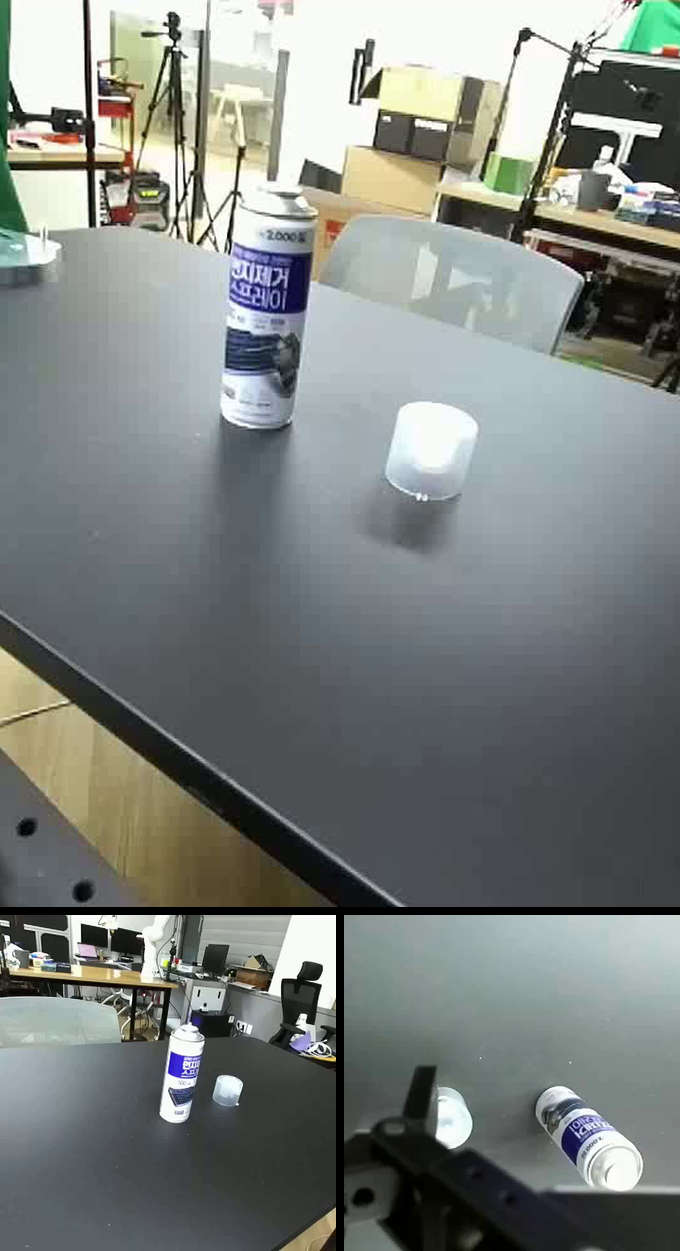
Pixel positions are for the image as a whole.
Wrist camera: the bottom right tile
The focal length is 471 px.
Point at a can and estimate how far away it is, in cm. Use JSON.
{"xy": [587, 1140], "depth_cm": 48.9}
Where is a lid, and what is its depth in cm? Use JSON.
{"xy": [453, 1119], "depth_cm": 54.0}
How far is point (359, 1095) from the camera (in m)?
0.577
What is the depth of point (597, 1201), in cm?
9.4
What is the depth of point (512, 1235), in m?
0.075
